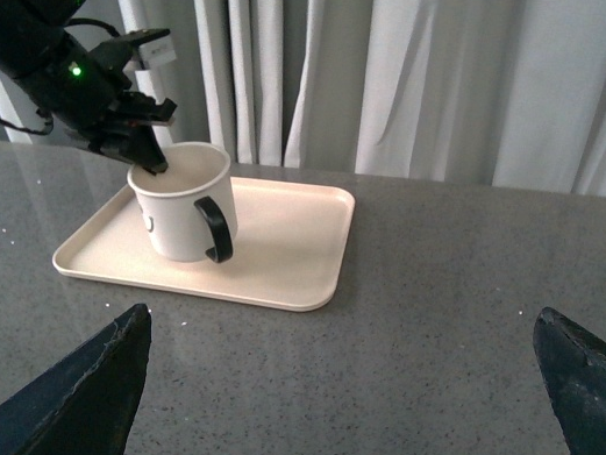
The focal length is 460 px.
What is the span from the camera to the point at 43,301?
1.486 ft

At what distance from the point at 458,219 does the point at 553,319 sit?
1.630 feet

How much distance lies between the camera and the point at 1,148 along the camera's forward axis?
75.4cm

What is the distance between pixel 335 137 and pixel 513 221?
0.866 feet

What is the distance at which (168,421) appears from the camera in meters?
0.35

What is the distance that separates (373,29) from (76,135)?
352 mm

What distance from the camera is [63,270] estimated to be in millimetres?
476

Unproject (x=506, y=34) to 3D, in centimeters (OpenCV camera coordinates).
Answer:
(24.1, -22.9, 53.9)

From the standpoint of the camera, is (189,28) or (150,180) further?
(189,28)

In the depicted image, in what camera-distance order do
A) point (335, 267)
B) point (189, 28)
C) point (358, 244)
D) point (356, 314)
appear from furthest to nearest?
point (189, 28) → point (358, 244) → point (335, 267) → point (356, 314)

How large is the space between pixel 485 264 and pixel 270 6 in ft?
1.28

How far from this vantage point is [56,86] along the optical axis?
343 millimetres

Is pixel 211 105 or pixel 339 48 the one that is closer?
pixel 339 48

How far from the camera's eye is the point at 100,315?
43.7cm

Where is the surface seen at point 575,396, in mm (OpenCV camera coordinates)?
(51, 31, 86)

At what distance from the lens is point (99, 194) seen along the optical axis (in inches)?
24.60

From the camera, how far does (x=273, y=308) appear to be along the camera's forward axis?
443 mm

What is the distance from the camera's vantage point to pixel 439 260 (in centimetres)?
50.3

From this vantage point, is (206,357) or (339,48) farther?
(339,48)

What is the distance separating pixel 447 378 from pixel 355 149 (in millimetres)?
375

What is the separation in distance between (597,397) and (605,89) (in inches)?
22.15

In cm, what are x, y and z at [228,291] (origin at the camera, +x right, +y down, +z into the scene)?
(-7.3, 6.3, 45.9)

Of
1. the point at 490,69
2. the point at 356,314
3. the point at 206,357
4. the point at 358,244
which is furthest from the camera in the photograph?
the point at 490,69
